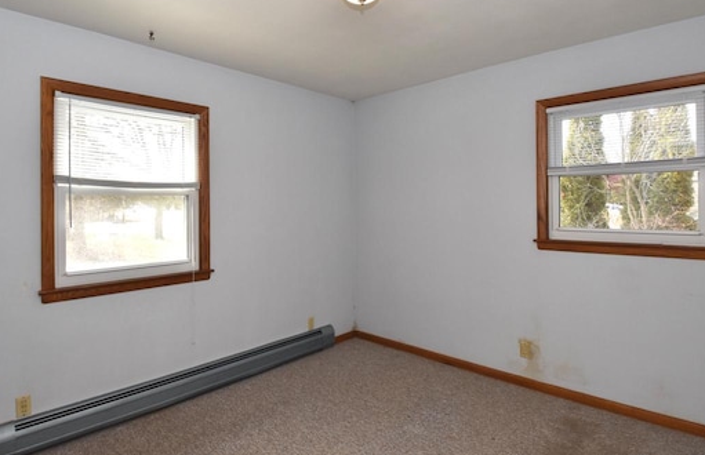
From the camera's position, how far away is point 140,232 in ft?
9.57

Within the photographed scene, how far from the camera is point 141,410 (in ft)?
9.11

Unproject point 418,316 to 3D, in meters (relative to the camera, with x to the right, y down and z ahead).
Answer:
(0.63, 0.85, 4.08)

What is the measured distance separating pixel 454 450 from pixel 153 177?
266 cm

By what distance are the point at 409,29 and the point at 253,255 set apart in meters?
2.16

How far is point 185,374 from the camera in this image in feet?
10.1

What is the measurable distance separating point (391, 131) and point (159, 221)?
7.73ft

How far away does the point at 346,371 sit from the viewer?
3636 mm

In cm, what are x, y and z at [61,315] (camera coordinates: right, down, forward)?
(-181, 54, 251)

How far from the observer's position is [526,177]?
3.37 meters

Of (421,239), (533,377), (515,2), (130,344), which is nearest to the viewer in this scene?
(515,2)

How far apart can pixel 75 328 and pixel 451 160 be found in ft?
10.4

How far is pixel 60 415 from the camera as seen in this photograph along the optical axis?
96.5 inches

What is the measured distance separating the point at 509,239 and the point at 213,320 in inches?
97.6

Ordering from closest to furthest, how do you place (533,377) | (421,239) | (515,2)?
(515,2) < (533,377) < (421,239)

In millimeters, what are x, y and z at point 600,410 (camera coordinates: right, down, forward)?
(1713, 1266, 3043)

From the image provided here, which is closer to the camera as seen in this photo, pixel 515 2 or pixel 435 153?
pixel 515 2

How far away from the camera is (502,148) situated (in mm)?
3477

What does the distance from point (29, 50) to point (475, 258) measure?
3488 millimetres

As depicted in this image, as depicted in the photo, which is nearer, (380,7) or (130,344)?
(380,7)

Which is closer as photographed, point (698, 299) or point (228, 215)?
point (698, 299)

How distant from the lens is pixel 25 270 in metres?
2.37

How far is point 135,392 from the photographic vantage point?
9.19 feet
